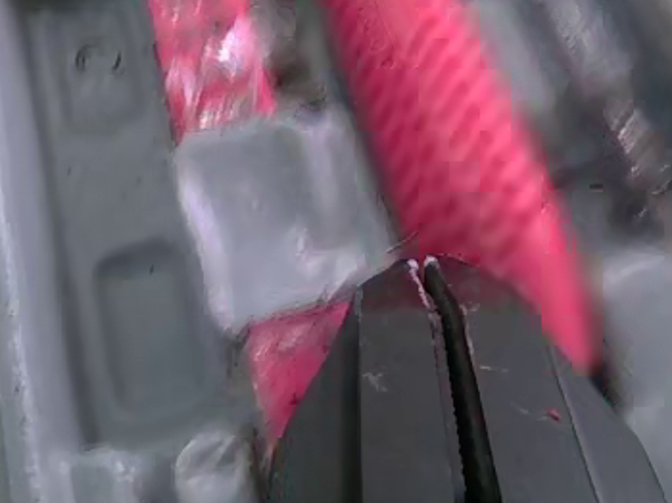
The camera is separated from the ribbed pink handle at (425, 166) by 10.6 centimeters.
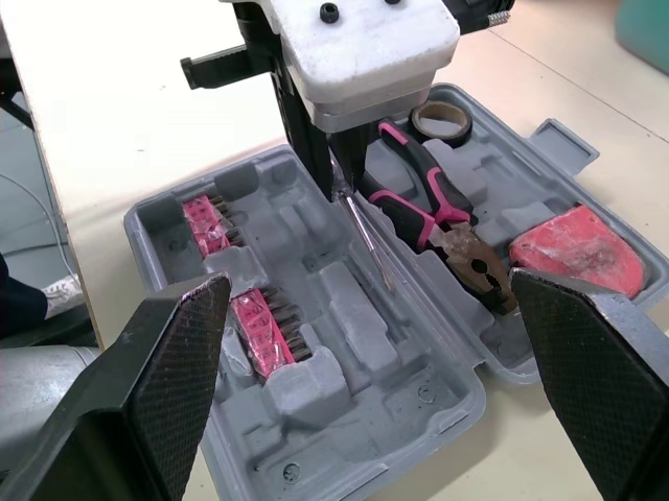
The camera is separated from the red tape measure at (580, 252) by 21.6 centimeters.
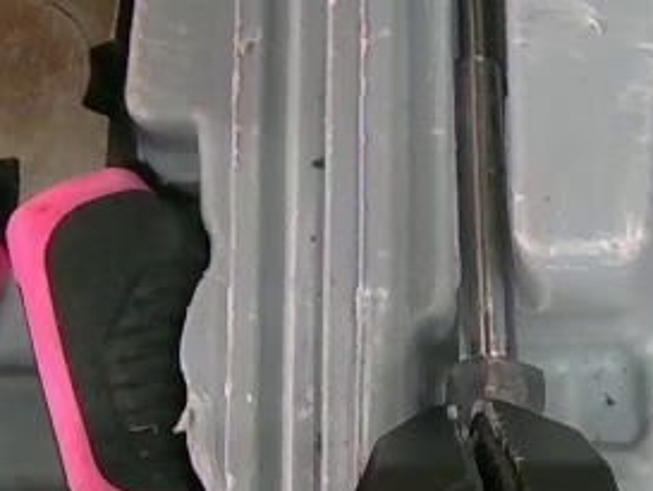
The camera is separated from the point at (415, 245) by 11.0 centimeters.
